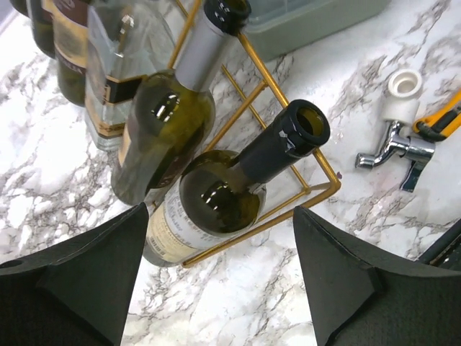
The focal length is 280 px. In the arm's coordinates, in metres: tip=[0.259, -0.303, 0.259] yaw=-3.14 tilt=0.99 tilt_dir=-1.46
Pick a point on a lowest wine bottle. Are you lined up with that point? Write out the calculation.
Lowest wine bottle: at (216, 205)
Going straight down, the gripper lands at: (237, 210)
Error right in the picture ≈ -0.016 m
Error up in the picture ≈ 0.003 m
Picture right, in the arm's axes = (cos(yaw), sin(yaw)) = (cos(-3.14), sin(-3.14)) = (-1.000, -0.002)
Picture up, in the arm's axes = (-sin(yaw), cos(yaw)) = (0.002, -1.000)
Move = error right * picture right + error up * picture up = -0.016 * (-1.000, -0.002) + 0.003 * (0.002, -1.000) = (0.016, -0.003) m
Goal = tip + move = (0.259, -0.303) + (0.016, -0.003) = (0.275, -0.306) m
Length of the move = sqrt(0.016^2 + (-0.003)^2) = 0.016 m
Lined up (within 0.02 m)? 0.016 < 0.02, so yes
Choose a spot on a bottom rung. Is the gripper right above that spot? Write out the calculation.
Bottom rung: at (313, 200)
Going straight down, the gripper lands at: (237, 210)
Error right in the picture ≈ 0.054 m
Error up in the picture ≈ 0.008 m
Picture right, in the arm's axes = (cos(yaw), sin(yaw)) = (cos(-3.14), sin(-3.14)) = (-1.000, -0.002)
Picture up, in the arm's axes = (-sin(yaw), cos(yaw)) = (0.002, -1.000)
Move = error right * picture right + error up * picture up = 0.054 * (-1.000, -0.002) + 0.008 * (0.002, -1.000) = (-0.054, -0.008) m
Goal = tip + move = (0.259, -0.303) + (-0.054, -0.008) = (0.205, -0.311) m
Length of the move = sqrt((-0.054)^2 + (-0.008)^2) = 0.055 m
Lined up (within 0.02 m)? 0.055 >= 0.02, so no
